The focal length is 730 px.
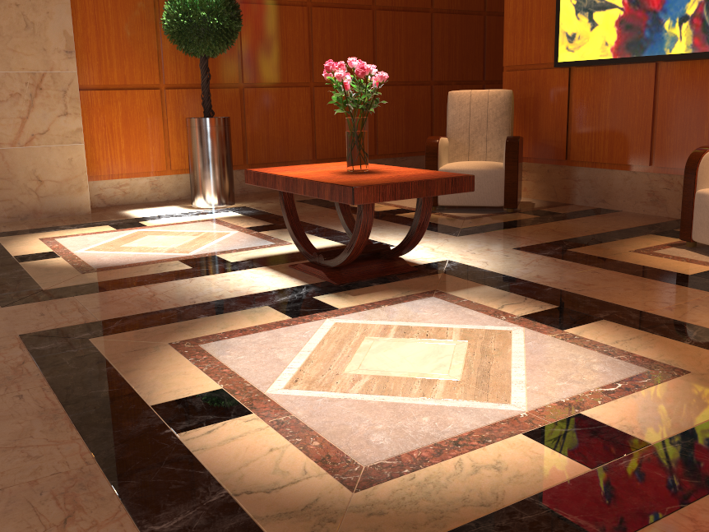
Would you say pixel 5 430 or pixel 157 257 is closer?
pixel 5 430

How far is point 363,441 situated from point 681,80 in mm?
4280

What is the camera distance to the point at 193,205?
6.51 meters

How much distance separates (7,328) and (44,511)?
1.62 metres

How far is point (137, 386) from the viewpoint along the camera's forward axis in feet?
7.96

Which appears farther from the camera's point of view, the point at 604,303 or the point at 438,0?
the point at 438,0

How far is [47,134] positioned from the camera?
5.97m

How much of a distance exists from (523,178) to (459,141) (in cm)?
83

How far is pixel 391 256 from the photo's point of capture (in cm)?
396

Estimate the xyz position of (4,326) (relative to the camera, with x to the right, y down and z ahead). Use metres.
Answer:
(-1.50, 0.26, 3.11)

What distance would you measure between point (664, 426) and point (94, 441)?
63.0 inches

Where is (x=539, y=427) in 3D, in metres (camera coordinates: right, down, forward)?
(0.52, 0.46, 2.08)

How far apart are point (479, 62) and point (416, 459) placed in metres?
7.56

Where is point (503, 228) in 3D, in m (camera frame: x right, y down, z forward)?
(1.05, -0.26, 5.12)

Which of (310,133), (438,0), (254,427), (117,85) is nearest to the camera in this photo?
(254,427)

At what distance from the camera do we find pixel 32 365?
8.68 feet

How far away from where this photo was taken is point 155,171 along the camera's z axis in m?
6.86

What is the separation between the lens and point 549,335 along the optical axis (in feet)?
9.39

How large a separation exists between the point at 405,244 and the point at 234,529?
7.84 ft

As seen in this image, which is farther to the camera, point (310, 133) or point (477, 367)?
point (310, 133)

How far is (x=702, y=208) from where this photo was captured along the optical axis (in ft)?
13.7

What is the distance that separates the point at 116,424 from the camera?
7.04ft

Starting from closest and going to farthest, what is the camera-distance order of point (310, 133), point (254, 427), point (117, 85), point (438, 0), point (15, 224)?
point (254, 427), point (15, 224), point (117, 85), point (310, 133), point (438, 0)
